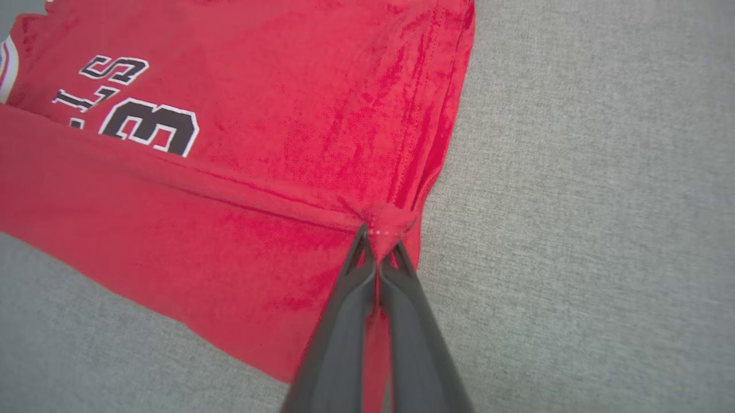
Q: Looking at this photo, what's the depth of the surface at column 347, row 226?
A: 13.5 cm
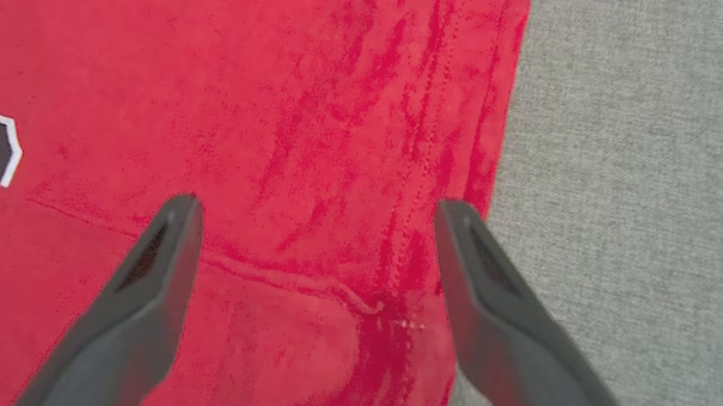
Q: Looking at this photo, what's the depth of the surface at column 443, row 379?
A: 15.6 cm
